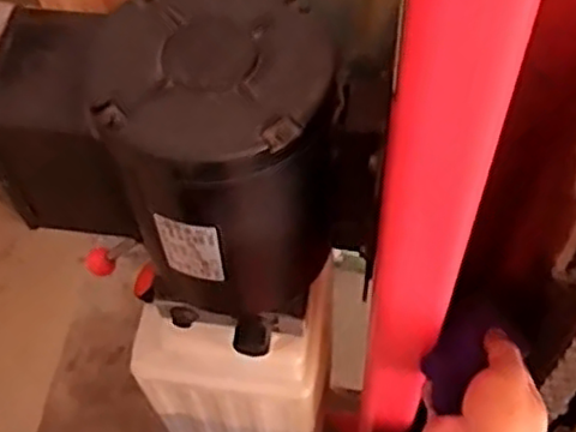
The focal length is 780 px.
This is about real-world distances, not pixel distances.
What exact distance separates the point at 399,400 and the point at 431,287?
10.04 inches

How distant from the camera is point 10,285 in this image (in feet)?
5.448

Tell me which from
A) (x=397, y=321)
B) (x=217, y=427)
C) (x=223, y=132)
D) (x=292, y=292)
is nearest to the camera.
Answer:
(x=223, y=132)

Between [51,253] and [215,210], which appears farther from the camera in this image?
[51,253]

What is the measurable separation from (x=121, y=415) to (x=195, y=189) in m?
1.217

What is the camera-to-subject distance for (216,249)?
52.9cm

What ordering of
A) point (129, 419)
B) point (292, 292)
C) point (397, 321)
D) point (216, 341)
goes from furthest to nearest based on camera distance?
point (129, 419), point (216, 341), point (292, 292), point (397, 321)

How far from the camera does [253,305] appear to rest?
61.9 cm

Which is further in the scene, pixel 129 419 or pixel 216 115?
pixel 129 419

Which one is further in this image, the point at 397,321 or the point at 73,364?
the point at 73,364

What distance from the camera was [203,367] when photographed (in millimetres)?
741

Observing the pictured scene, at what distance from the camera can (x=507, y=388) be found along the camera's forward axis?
517mm

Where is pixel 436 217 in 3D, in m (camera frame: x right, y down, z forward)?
(0.081, 0.001, 0.429)

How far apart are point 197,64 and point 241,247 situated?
14.1cm

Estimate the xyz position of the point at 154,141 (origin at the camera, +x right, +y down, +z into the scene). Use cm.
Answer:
(-7.9, -4.4, 46.0)

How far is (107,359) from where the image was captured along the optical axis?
5.233 ft

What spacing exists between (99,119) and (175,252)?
118mm

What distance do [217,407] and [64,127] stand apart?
15.92 inches

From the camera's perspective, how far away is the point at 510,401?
20.01 inches

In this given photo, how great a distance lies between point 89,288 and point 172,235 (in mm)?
1166

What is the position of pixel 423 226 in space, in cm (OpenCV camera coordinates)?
(7.5, 0.6, 43.7)

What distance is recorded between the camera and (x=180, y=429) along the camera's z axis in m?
0.905

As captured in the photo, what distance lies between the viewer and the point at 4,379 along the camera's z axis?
5.173ft
